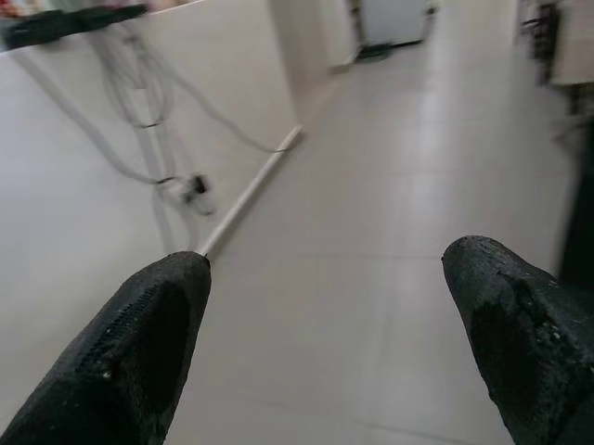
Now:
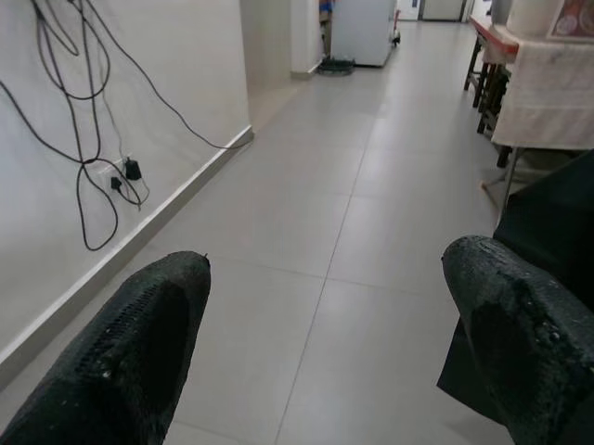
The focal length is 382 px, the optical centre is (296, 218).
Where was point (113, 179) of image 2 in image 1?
[183, 195]
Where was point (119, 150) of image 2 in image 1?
[186, 168]
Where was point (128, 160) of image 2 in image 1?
[194, 176]
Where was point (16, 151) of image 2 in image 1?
[102, 182]
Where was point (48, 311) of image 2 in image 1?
hidden
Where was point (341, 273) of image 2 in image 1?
[410, 251]
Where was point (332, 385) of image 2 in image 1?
[418, 359]
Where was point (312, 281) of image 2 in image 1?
[382, 263]
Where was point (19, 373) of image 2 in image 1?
hidden
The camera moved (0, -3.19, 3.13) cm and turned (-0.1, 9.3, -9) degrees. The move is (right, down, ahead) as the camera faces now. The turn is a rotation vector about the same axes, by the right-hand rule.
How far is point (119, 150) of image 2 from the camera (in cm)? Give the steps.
In image 1: (186, 168)
Lens distortion: small
Without the rotation = (186, 168) rotated by (0.1, -9.3, 9) degrees = (125, 142)
Parallax in y = 142 - 150 = -8 px, too small to triangulate
Depth by eye ≈ 114.5 cm
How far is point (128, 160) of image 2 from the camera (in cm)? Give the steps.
In image 1: (194, 176)
Lens distortion: small
Without the rotation = (194, 176) rotated by (0.1, -9.3, 9) degrees = (133, 151)
Parallax in y = 151 - 160 = -9 px, too small to triangulate
Depth by eye ≈ 117.7 cm
